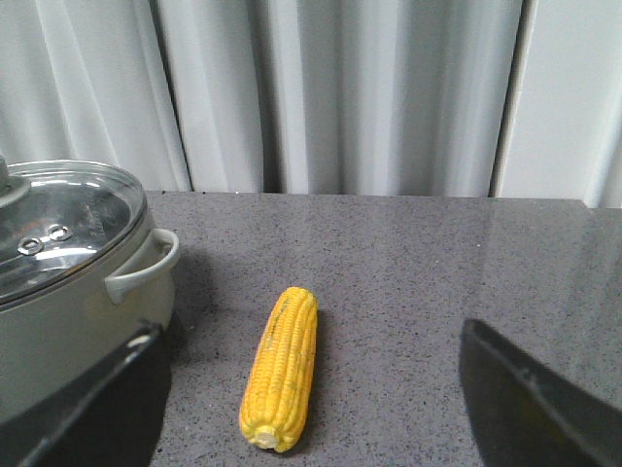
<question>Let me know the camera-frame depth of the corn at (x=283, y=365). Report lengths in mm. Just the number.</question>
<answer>373</answer>
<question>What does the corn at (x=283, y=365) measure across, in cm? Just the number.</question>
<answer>5</answer>
